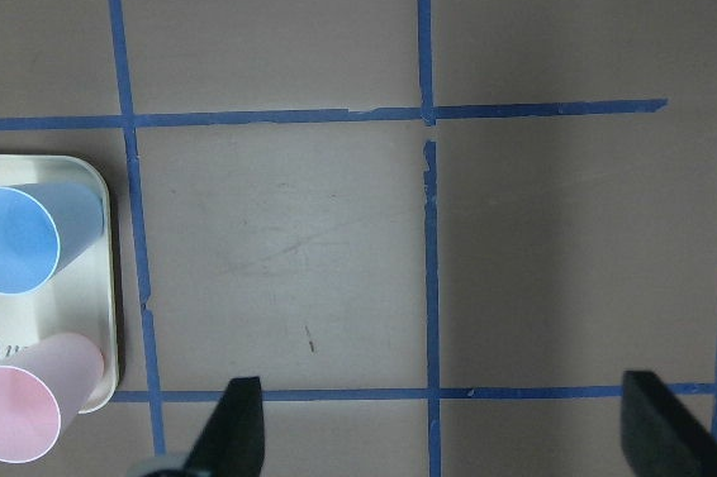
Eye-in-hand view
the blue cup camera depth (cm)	45.5
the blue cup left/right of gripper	left
